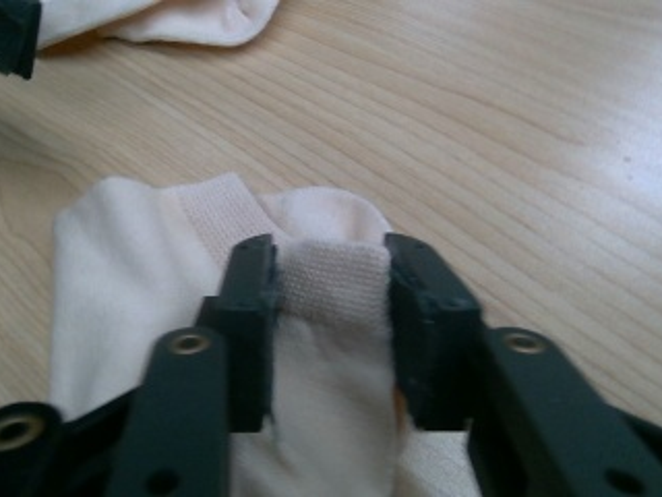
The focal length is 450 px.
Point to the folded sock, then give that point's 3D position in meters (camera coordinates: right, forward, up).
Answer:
[168, 311], at (-0.032, 0.087, -0.012)

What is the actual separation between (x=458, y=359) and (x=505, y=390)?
11mm

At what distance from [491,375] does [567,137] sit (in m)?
0.120

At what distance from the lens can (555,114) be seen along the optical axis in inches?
6.39

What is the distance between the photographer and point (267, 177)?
140mm

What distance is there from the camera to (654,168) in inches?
5.93

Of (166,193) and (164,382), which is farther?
(166,193)

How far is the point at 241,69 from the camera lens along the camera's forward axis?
16.8cm

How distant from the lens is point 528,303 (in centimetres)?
12.2

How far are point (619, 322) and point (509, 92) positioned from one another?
0.292 ft

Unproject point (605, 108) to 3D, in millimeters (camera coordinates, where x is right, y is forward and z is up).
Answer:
(96, 165, 49)

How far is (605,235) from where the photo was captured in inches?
5.34

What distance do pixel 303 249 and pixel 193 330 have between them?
30mm

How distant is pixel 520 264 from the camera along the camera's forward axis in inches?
5.06

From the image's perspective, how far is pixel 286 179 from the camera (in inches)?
5.53

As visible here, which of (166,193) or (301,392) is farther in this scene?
(166,193)

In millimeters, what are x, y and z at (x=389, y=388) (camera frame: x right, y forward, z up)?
(11, 84, -26)

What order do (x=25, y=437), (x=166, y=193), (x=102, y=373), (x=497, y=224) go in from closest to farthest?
(x=25, y=437) < (x=102, y=373) < (x=166, y=193) < (x=497, y=224)
